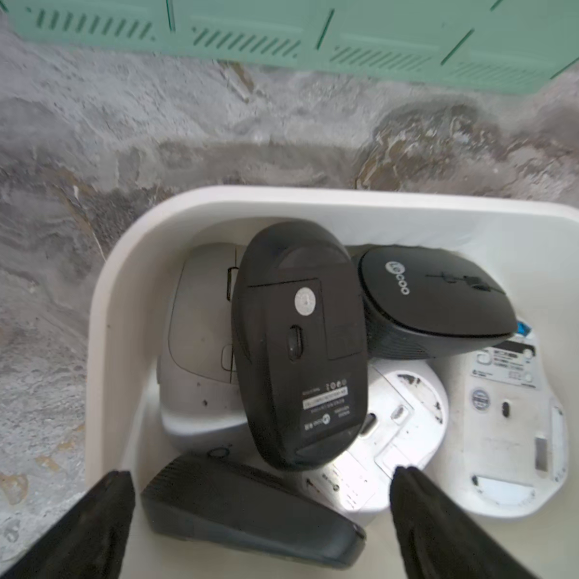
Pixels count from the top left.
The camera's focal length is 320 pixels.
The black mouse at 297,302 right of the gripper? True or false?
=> true
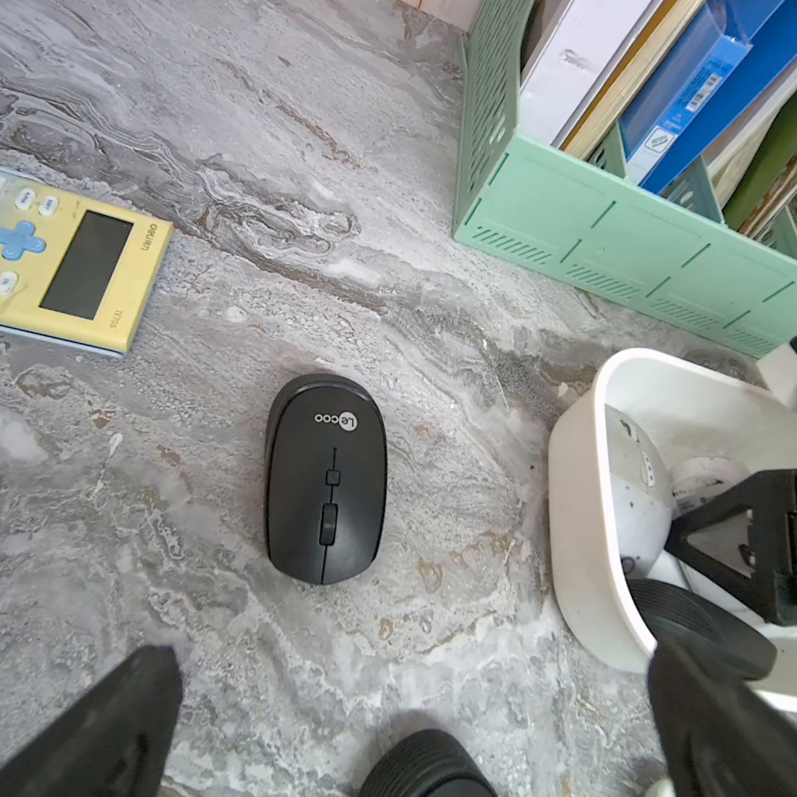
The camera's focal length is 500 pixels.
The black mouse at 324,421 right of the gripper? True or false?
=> false
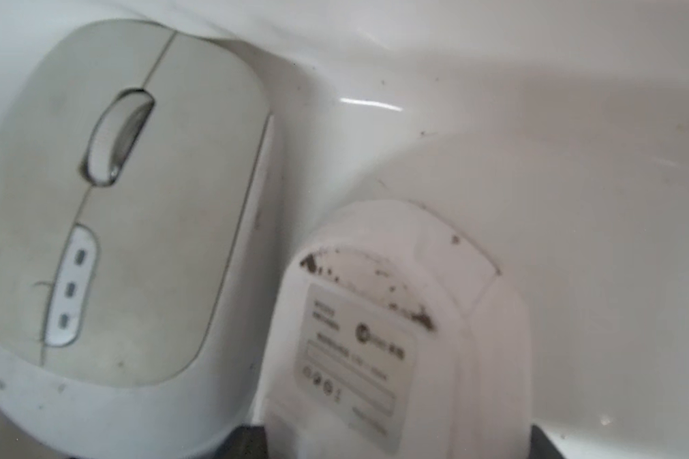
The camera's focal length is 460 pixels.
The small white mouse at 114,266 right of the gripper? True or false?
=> false
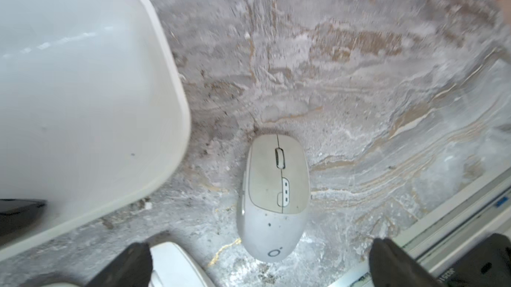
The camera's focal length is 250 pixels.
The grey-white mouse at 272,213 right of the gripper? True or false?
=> true
